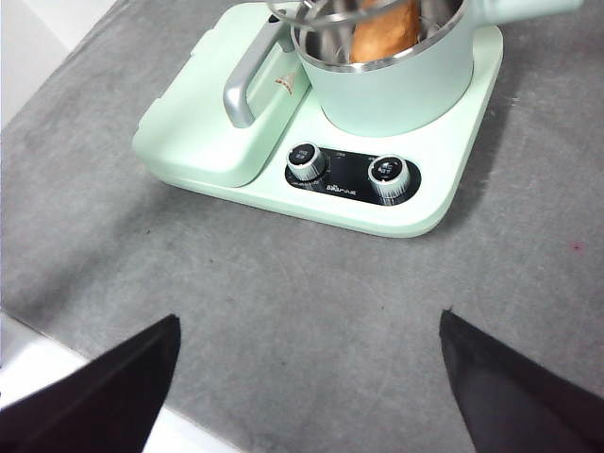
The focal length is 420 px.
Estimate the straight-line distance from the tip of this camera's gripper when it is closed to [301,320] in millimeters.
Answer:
276

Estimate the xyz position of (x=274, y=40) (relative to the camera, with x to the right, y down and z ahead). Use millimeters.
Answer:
(-35, -184, 424)

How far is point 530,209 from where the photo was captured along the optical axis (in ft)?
1.230

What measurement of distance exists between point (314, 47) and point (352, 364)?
0.276m

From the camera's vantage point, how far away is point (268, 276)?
0.429 meters

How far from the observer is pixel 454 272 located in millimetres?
369

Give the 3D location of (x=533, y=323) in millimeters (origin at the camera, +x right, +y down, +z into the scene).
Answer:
(172, 75, 328)

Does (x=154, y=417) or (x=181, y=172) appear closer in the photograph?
(x=154, y=417)

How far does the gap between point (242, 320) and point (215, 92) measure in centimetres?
24.9

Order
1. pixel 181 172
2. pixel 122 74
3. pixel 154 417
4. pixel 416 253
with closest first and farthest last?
pixel 154 417
pixel 416 253
pixel 181 172
pixel 122 74

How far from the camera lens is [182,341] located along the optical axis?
0.423 meters

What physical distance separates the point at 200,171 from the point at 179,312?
148mm

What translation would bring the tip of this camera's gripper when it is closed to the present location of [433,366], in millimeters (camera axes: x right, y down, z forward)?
(96, 82, 212)

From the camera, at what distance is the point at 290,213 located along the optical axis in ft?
1.384

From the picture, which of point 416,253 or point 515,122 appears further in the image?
point 515,122

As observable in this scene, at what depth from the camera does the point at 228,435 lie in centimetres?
36.1

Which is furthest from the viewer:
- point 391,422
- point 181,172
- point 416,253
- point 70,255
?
point 70,255

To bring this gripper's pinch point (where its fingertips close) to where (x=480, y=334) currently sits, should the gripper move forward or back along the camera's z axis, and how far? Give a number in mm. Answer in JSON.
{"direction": "back", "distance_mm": 18}

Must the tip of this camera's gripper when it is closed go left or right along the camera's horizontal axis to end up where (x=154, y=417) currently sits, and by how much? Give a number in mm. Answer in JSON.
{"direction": "left", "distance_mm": 40}

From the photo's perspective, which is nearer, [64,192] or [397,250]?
[397,250]

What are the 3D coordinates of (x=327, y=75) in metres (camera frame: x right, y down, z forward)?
(0.015, -0.126, 0.360)

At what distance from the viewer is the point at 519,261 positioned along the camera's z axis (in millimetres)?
355

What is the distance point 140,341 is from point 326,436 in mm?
275

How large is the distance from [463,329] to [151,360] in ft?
0.253

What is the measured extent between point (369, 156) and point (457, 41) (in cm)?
11.6

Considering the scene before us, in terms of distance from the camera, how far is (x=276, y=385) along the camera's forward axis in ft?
1.210

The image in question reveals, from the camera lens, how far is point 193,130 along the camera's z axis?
1.470ft
